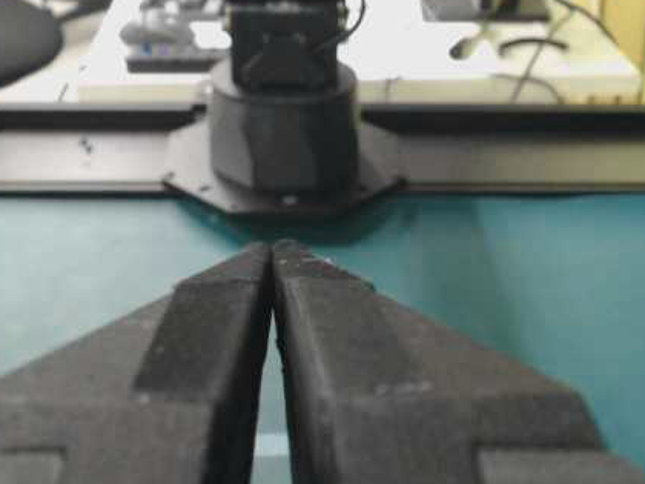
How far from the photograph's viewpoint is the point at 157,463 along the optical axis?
0.085 meters

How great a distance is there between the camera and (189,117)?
34.25 inches

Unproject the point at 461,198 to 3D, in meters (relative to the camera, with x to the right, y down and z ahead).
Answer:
(0.104, -0.032, 0.750)

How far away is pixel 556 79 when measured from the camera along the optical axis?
3.494ft

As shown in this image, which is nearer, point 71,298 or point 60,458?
point 60,458

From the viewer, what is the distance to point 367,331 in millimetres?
112

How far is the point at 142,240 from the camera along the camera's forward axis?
0.706m

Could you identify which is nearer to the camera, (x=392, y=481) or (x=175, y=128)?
(x=392, y=481)

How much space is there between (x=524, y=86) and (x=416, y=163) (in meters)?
0.306

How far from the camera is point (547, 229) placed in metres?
0.711

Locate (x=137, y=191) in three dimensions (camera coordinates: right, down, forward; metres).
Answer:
(-0.141, -0.039, 0.756)

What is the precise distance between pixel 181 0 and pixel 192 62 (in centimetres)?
21.0

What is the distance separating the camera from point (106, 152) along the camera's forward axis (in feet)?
2.715

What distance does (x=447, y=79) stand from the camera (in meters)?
1.049

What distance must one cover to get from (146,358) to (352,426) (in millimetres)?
25

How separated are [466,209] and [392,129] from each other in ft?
0.502

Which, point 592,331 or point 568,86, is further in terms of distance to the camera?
point 568,86

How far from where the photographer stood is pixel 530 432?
0.289ft

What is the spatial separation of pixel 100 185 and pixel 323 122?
0.626 feet

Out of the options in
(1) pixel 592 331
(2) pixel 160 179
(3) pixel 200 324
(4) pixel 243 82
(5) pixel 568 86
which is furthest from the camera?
(5) pixel 568 86

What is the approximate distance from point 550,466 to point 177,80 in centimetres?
101.0

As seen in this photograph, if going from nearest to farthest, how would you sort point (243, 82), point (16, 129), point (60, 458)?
point (60, 458) → point (243, 82) → point (16, 129)

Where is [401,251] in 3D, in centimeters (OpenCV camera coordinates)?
(5.4, 0.6, 68.0)
